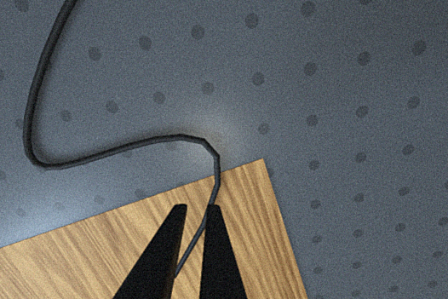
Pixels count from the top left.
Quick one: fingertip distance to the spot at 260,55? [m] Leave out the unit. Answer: 0.111
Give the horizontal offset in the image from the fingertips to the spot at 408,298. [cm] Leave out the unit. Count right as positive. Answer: +20.4
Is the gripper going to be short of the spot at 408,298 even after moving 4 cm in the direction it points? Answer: yes
